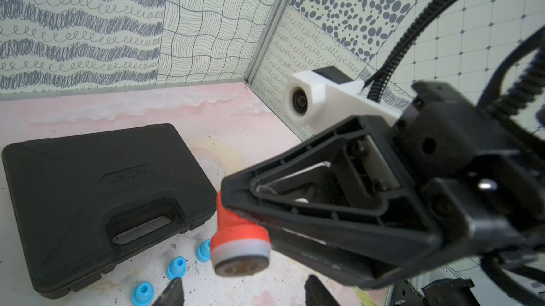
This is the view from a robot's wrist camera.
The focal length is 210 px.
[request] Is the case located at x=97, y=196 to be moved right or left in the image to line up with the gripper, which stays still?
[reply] Right
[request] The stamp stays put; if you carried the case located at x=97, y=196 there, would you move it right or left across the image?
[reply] Right
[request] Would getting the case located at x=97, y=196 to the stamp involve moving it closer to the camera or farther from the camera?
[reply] Closer
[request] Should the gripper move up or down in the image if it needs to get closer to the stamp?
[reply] Up
